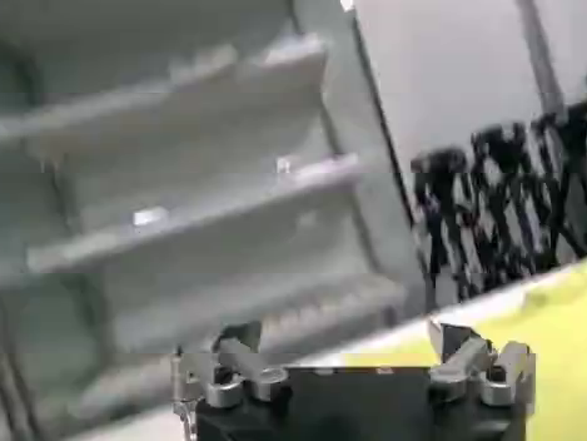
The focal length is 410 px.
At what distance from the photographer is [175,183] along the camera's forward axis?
142.9cm

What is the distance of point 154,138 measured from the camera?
140.3 cm

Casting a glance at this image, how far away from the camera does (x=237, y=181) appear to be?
145.2 centimetres

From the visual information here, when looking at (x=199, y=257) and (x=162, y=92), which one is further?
(x=199, y=257)

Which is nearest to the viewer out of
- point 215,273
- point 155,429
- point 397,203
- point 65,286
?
point 155,429

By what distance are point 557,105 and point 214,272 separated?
163.4 centimetres

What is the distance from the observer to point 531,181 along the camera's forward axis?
135.1 cm

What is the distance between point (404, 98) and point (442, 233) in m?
0.651

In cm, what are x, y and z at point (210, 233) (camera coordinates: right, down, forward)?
(-27.5, 4.5, 141.5)

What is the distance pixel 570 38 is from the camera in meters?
1.774

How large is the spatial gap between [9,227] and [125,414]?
2.207 ft

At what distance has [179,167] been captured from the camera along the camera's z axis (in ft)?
4.699

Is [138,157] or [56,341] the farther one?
[138,157]

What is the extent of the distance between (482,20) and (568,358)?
1.744 meters

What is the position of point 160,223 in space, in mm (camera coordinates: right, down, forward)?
(-323, 8, 1037)

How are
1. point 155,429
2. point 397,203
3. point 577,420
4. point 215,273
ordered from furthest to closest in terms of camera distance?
point 215,273 → point 397,203 → point 155,429 → point 577,420

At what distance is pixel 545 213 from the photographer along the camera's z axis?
1.401m

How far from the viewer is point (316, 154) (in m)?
1.489

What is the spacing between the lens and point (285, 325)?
108.5 cm

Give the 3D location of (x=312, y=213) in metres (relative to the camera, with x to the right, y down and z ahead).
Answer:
(0.068, -0.024, 1.453)

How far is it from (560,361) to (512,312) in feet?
0.536

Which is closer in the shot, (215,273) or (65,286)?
(65,286)

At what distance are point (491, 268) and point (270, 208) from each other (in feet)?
2.397
